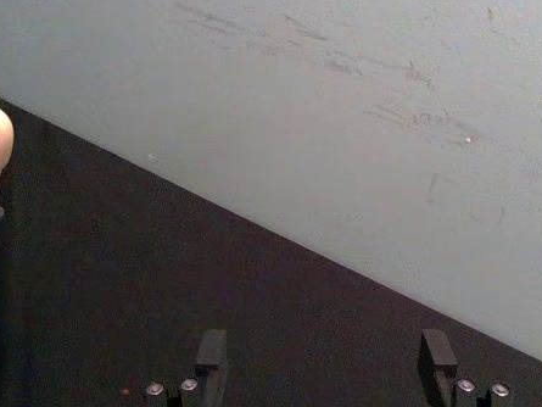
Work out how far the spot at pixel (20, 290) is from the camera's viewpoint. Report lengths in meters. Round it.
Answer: About 0.30 meters from the camera.
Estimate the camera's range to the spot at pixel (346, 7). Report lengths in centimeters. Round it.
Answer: About 37 centimeters from the camera.
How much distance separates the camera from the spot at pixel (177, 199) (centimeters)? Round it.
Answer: The camera is 44 centimeters from the spot at pixel (177, 199).
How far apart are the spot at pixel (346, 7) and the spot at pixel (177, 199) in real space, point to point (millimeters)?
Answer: About 221 millimeters, straight-line.
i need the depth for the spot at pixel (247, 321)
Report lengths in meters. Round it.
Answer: About 0.34 meters from the camera.
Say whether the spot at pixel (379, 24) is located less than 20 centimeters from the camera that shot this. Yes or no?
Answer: No
